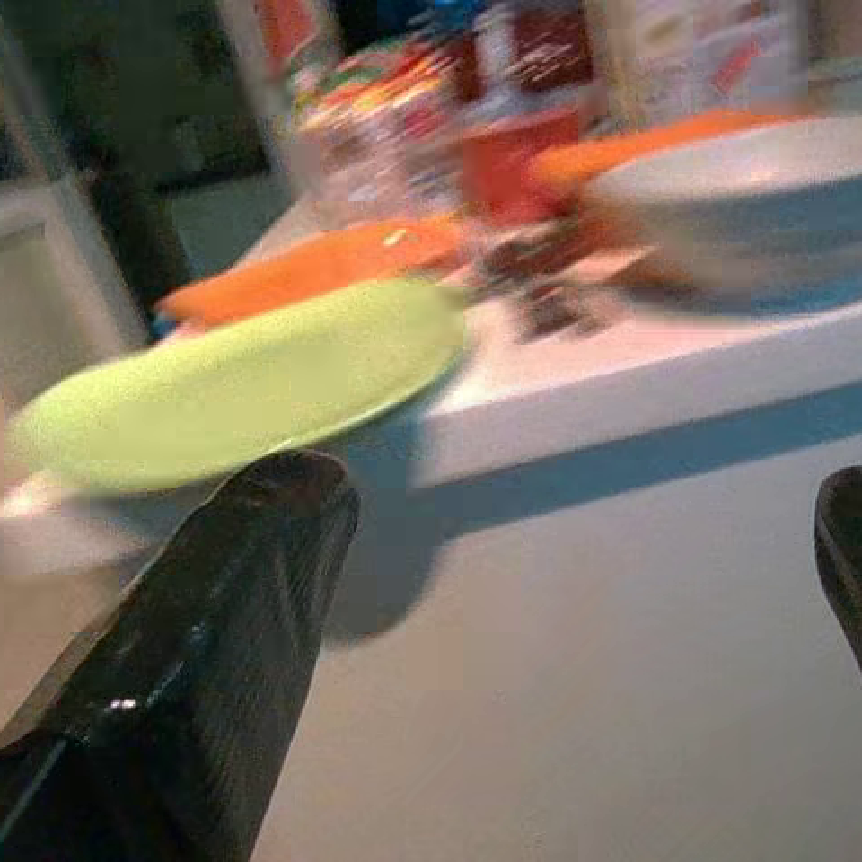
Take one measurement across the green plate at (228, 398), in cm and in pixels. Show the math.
Physical size ≈ 21.0 cm
Edges: (25, 462), (462, 325)
Size in the image = √((462 - 25)² + (462 - 325)²) = 458 px
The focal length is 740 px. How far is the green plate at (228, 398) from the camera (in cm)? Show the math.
Distance from the camera = focal length · physical size / size in the image = 740 · 21.0 / 458 = 33.9 cm
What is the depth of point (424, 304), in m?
0.412
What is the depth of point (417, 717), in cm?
41.9
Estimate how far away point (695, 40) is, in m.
0.561
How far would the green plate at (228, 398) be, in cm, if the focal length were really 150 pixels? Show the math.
Distance from the camera = focal length · physical size / size in the image = 150 · 21.0 / 458 = 6.9 cm
